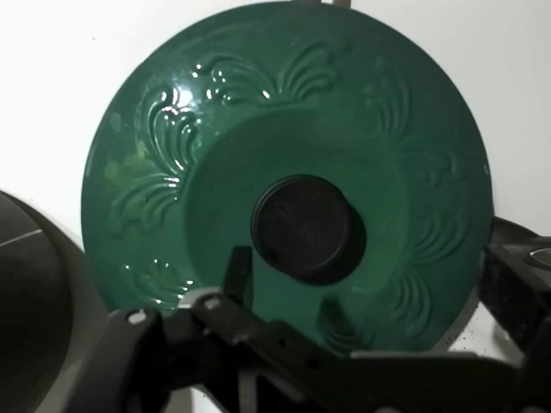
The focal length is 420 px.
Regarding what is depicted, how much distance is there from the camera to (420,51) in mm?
234

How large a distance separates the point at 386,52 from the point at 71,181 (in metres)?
0.209

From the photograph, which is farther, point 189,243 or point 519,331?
point 189,243

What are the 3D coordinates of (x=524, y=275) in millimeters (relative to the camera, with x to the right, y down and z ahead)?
(77, 21, 128)

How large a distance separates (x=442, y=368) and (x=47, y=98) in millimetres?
271

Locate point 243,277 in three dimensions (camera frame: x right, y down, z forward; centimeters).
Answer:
(-1.0, 2.2, 12.9)

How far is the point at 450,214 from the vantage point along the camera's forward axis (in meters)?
0.239

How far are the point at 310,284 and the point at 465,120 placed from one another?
0.129 m

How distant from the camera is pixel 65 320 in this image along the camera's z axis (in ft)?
0.876

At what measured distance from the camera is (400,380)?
87 millimetres

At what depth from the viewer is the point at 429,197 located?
0.235 metres

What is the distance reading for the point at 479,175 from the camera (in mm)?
243

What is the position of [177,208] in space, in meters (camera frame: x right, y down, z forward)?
(-0.053, 0.001, 0.228)

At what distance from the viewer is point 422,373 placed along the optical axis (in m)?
0.089

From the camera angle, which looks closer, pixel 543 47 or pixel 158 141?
pixel 158 141

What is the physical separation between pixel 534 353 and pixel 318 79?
171 mm

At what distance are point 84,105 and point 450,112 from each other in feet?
0.726

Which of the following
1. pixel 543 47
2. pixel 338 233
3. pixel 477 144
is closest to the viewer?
pixel 338 233

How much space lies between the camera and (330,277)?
0.778 ft

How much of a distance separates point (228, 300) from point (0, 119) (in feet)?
0.762

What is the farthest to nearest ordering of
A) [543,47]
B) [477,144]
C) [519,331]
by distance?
[543,47]
[477,144]
[519,331]

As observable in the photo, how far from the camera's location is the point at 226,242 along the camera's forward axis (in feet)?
0.756

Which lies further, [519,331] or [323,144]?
[323,144]
